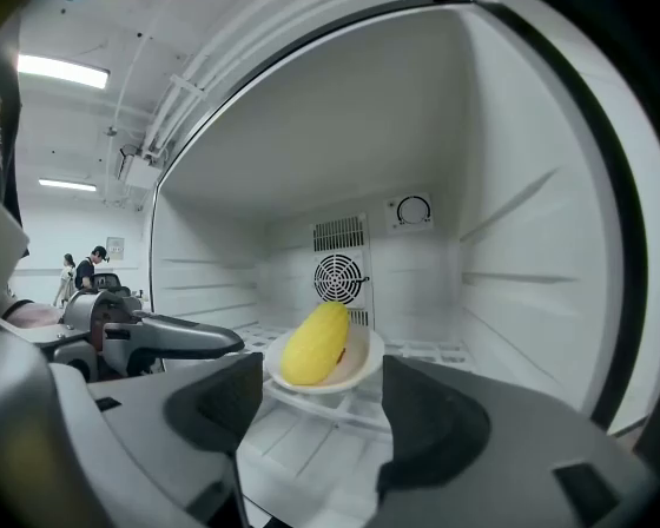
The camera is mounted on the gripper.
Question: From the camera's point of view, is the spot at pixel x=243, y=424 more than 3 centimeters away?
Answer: Yes

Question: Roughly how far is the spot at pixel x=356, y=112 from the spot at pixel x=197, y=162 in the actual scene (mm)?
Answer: Approx. 174 millimeters

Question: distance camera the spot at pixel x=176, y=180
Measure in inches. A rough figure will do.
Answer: Approx. 7 inches

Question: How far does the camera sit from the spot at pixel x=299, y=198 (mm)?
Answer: Approx. 275 millimeters

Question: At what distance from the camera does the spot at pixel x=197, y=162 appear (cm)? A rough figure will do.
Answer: Approx. 16 centimeters

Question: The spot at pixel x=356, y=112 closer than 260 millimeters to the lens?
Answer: Yes

